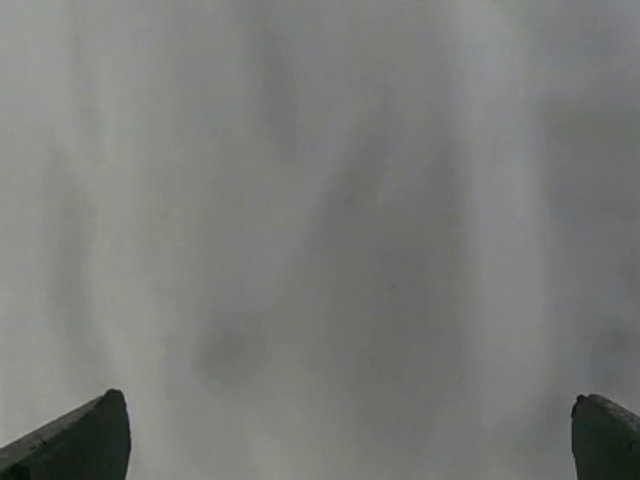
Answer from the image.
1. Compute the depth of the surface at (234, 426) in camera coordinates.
About 16.9 centimeters.
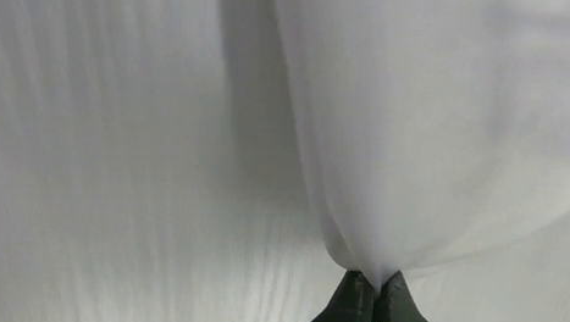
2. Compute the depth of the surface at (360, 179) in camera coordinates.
About 14.7 centimeters.
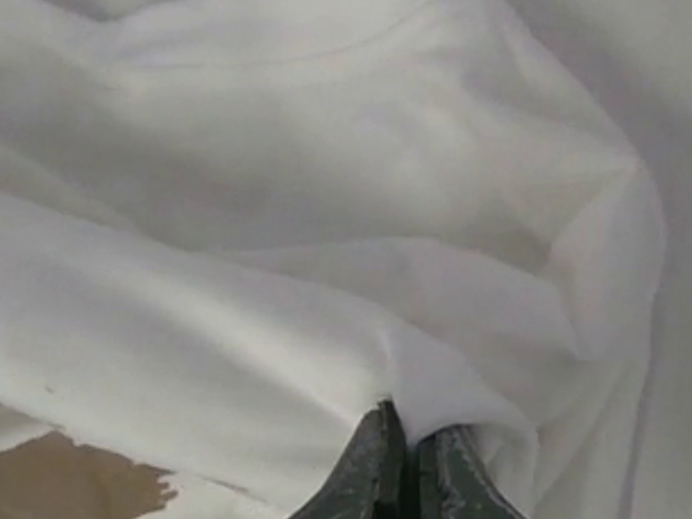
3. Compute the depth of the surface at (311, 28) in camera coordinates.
About 20.0 centimeters.
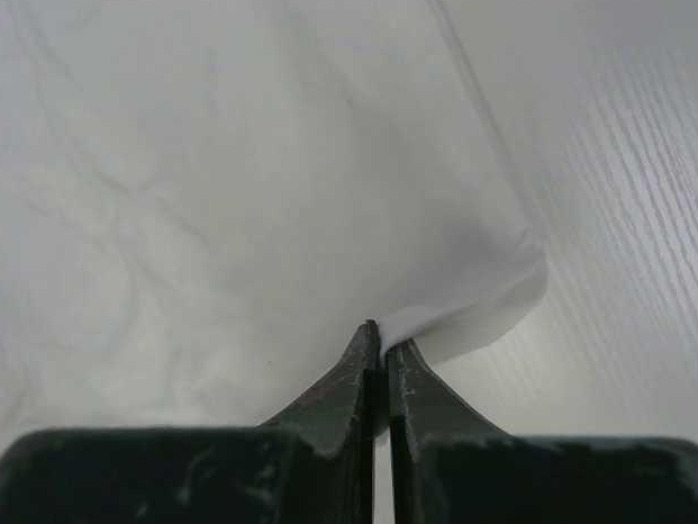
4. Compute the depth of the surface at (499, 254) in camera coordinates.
About 20.5 centimeters.
